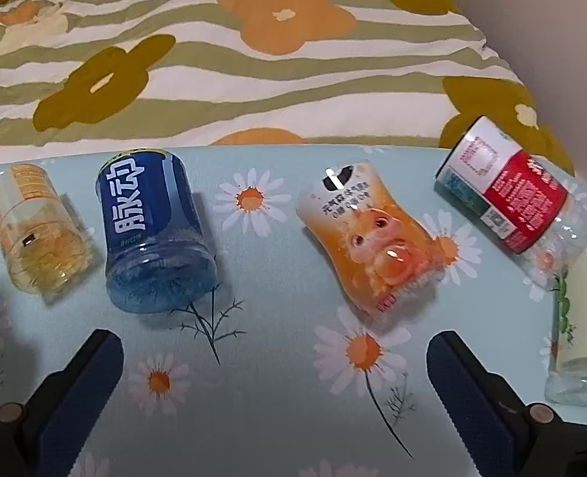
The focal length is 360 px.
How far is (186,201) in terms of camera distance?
0.211 metres

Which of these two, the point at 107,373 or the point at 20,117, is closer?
the point at 107,373

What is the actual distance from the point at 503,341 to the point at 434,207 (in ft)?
0.380

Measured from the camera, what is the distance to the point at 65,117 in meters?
0.538

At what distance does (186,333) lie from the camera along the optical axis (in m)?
0.219

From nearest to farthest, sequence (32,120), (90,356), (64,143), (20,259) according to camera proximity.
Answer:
1. (90,356)
2. (20,259)
3. (64,143)
4. (32,120)

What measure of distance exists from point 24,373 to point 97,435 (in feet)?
0.244

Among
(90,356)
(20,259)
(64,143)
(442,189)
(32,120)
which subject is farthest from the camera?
(32,120)

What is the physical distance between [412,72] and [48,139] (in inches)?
24.33

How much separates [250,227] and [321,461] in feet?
0.534

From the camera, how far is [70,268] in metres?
0.223

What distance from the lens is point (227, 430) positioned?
0.636ft

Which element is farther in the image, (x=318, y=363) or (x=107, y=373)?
(x=318, y=363)

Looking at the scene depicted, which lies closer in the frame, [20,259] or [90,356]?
[90,356]

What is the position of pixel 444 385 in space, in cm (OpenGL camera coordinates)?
(4.8, -4.6, -10.1)

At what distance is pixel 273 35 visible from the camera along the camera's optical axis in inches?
25.22

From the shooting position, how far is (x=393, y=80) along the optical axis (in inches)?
18.71

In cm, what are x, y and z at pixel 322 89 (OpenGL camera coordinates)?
(4.5, 22.0, -50.7)

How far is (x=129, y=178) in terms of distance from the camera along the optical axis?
0.195 metres

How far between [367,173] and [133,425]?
0.697 ft

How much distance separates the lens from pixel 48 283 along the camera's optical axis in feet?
0.701

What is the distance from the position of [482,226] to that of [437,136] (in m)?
0.212

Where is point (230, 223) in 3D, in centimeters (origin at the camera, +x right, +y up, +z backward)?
(-4.5, 1.0, -25.4)
